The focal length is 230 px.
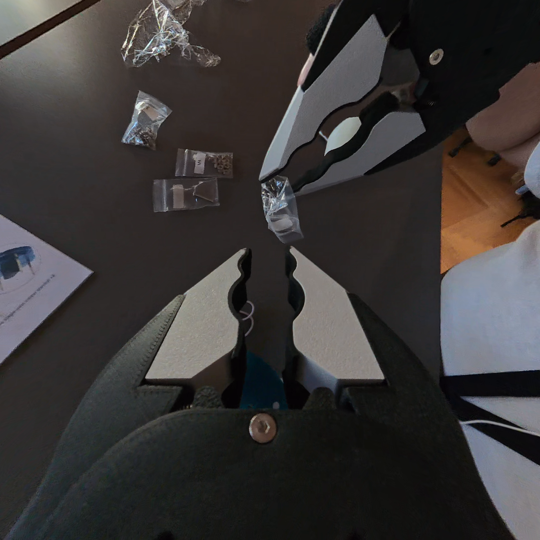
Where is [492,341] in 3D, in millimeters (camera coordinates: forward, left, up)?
(173, -169, -55)

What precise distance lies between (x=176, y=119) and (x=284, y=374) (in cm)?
31.3

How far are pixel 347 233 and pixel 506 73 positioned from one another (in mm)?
148

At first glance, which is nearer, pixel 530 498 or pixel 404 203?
pixel 530 498

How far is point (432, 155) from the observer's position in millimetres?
315

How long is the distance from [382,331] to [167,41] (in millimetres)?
398

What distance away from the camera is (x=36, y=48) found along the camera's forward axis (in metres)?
0.301

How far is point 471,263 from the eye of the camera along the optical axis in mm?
222

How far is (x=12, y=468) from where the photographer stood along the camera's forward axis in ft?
0.460

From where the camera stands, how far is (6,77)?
0.273m

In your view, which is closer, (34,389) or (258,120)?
(34,389)

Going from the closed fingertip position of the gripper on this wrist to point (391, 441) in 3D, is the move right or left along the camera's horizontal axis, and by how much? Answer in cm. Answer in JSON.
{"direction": "right", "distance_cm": 2.6}

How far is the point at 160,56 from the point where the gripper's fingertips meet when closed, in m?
0.314

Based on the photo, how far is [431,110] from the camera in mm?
129

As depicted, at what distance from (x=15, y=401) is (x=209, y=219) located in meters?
0.194

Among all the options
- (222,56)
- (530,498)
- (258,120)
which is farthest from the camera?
(222,56)

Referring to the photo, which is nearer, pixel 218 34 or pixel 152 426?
pixel 152 426

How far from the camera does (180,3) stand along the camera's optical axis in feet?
1.218

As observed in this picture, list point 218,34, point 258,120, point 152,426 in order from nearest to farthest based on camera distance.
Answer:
1. point 152,426
2. point 258,120
3. point 218,34

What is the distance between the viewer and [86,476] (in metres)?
0.044

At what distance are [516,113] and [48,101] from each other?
0.519m

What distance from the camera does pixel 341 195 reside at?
26.6cm

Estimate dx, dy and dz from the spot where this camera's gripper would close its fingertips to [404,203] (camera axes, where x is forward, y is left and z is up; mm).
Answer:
(120, -163, 65)

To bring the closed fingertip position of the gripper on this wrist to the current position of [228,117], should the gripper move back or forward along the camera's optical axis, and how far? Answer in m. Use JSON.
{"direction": "forward", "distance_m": 0.139}

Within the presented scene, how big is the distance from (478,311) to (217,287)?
21.8 centimetres

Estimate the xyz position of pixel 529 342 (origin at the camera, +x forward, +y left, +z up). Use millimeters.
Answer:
(155, -177, -50)

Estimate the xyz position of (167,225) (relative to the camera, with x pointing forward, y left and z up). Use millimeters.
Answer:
(221, 100, 43)
